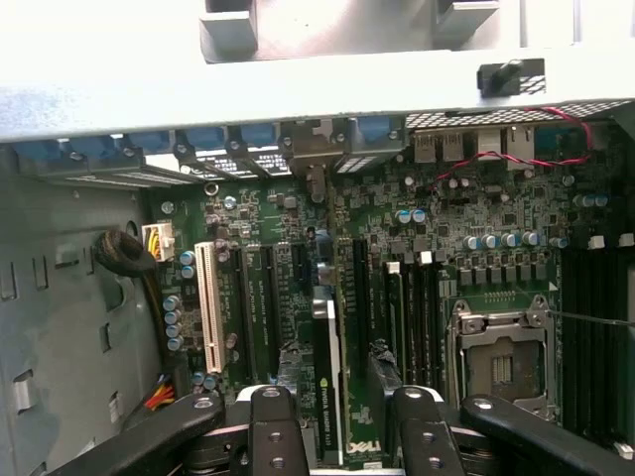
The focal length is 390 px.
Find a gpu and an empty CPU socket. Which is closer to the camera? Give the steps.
Gpu: pixel (327, 381), depth ~ 19.3 cm
Empty CPU socket: pixel (501, 362), depth ~ 27.2 cm
Comparison: 19.3 < 27.2
Closer: gpu
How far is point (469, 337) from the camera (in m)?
0.266
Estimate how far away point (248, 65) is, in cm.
10.9
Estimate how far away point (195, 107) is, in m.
0.110
